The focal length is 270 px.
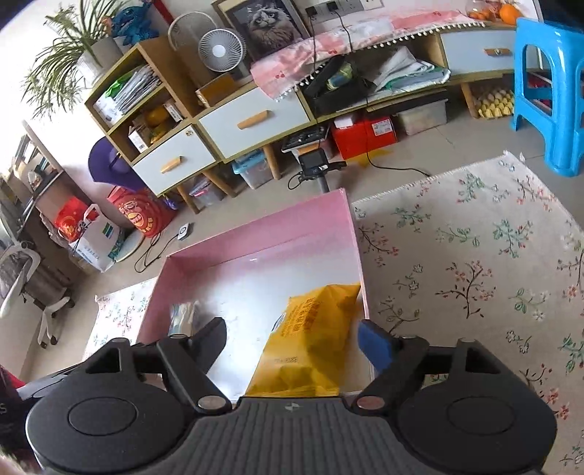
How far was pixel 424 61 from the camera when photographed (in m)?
0.682

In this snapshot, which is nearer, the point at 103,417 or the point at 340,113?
the point at 103,417

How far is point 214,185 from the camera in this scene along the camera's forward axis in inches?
45.59

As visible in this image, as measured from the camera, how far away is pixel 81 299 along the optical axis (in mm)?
1440

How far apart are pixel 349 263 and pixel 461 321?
0.390 feet

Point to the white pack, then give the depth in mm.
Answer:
(184, 316), 280 mm

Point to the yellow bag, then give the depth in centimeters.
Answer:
(310, 340), 16.3 centimeters

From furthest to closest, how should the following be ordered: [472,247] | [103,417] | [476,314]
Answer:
1. [472,247]
2. [476,314]
3. [103,417]

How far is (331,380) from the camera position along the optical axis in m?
0.140

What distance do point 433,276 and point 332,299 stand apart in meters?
0.091

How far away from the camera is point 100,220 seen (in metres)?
1.348

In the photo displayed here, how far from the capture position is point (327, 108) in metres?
0.825

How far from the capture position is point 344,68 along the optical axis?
69.9cm

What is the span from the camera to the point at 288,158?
1.079 meters

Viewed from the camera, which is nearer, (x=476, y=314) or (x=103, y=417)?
(x=103, y=417)

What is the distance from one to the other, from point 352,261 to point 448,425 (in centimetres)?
21.9

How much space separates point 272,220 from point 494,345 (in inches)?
9.71

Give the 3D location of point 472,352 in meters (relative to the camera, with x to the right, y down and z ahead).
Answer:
(0.062, 0.032, 0.075)

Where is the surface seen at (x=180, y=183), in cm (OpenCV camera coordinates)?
(-48.7, -32.2, 106.9)
